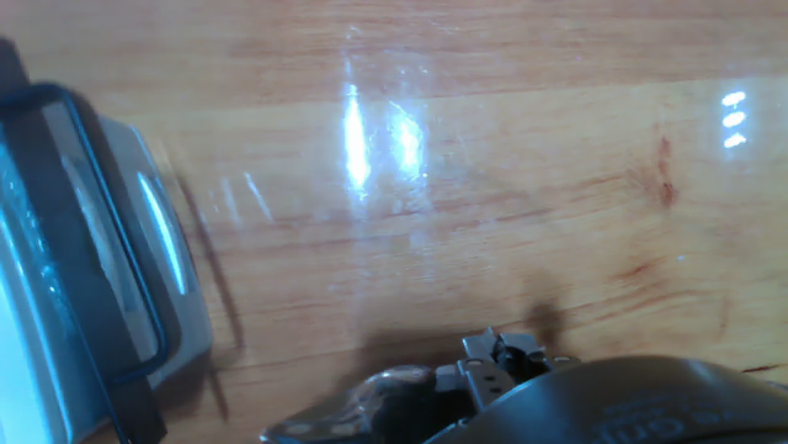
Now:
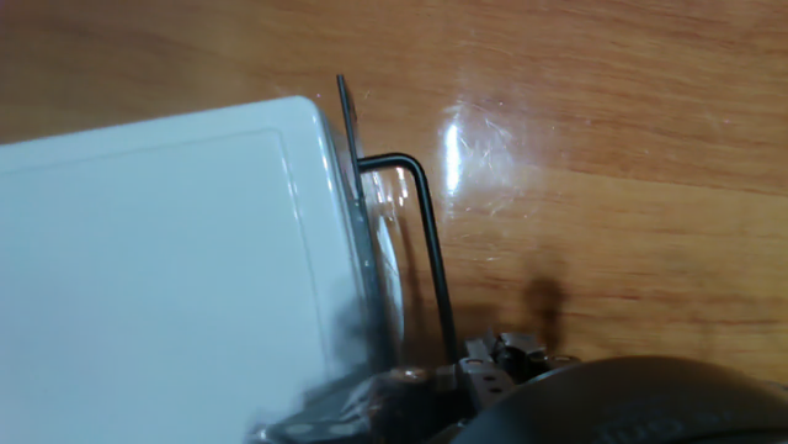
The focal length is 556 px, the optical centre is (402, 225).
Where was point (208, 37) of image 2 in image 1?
out of view
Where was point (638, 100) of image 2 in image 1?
[388, 21]
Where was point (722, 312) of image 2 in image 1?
[501, 208]
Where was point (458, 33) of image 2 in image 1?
out of view
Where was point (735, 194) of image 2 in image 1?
[493, 96]
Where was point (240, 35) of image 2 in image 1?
out of view
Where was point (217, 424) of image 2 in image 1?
out of view
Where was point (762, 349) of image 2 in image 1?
[544, 235]
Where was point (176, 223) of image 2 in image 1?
out of view
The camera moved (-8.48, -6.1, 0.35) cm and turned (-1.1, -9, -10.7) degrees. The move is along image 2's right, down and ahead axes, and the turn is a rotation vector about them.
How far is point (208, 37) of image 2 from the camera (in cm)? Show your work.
In image 1: out of view, so can't triangulate
Estimated depth ≈ 40.7 cm
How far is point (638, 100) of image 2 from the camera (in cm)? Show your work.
In image 1: (388, 21)
Lens distortion: small
Corrected for the turn = (388, 21) rotated by (1.1, 9, 10.7) degrees = (516, 15)
Disparity in x = 516 − 638 = -122 px
Pixels from centre = 516 − 402 = 114 px
Depth = (focal length × move right − pixels from centre × move ahead) / disparity = (556 × (-8.48) − 114 × 0.35) / (-122) = (-4714.88 − 39.9) / (-122) = -4754.78 / (-122) = 39.0 cm
